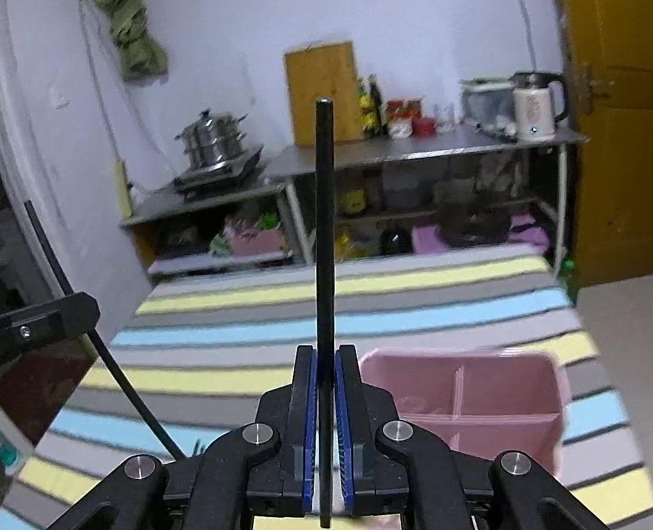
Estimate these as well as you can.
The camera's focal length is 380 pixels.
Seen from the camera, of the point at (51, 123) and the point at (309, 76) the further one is the point at (309, 76).
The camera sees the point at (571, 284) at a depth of 4.2ft.
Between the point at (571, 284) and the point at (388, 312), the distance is 3.8ft.
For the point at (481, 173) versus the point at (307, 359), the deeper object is the point at (481, 173).
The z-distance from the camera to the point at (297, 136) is 5.2ft.
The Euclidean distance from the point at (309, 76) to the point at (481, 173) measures 2.6ft.
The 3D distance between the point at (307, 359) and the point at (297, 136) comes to 5.2ft.
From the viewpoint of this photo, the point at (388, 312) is 1.7ft away.
